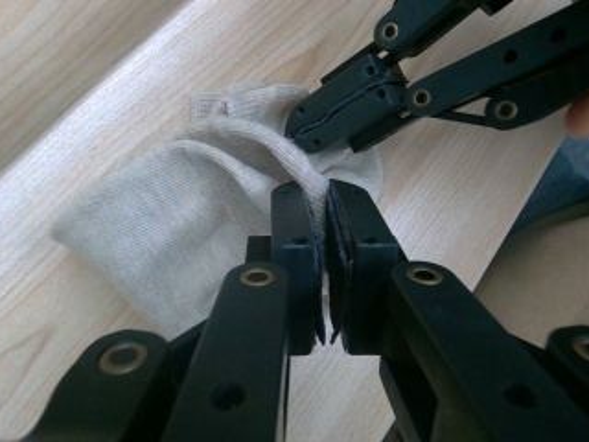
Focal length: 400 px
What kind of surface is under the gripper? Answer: A light wood-grain tabletop
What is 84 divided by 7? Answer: 12
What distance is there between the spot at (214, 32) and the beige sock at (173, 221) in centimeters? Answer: 7.8
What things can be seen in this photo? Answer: A light grey or beige piece of knitted fabric that looks like a sock, two black grippers, a wood-grain table, and part of a person at the right edge.
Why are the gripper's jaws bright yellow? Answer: They aren't yellow; the gripper's jaws are black.
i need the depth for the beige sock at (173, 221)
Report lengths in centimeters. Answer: 12.6
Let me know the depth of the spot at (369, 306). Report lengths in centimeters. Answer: 8.0
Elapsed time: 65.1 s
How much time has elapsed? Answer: 65.1 s
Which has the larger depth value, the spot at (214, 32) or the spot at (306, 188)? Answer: spot at (214, 32)
